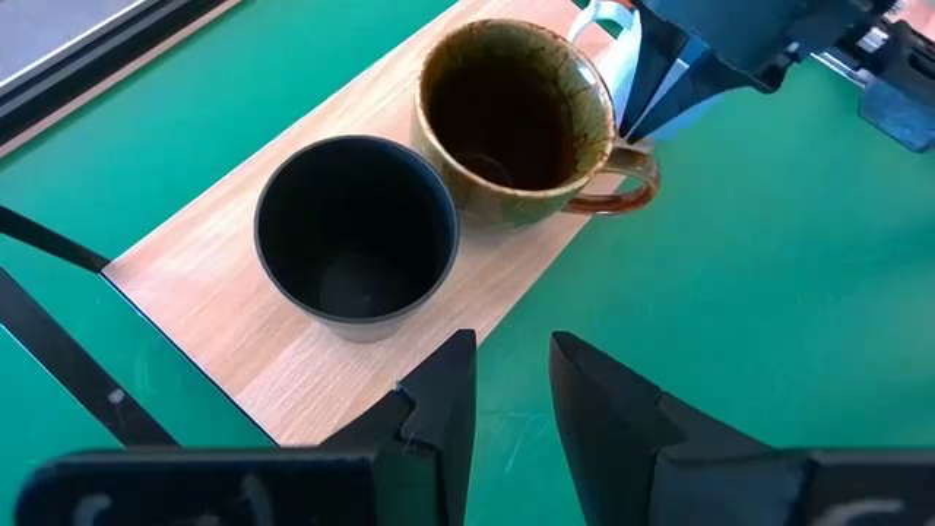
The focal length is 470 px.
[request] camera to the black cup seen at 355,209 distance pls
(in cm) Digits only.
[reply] 24.6
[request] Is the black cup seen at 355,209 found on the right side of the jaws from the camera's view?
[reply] No.
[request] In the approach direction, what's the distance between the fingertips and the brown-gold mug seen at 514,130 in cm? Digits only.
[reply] 22.8
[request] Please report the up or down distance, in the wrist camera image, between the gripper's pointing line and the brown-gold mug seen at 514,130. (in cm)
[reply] up: 3.4
